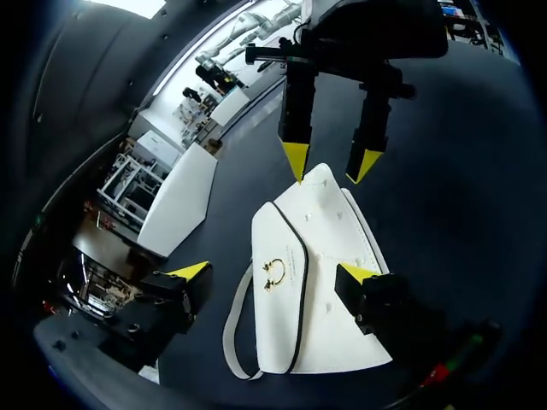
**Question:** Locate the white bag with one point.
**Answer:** (315, 291)

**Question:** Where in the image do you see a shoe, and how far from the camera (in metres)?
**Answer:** No shoe in view.

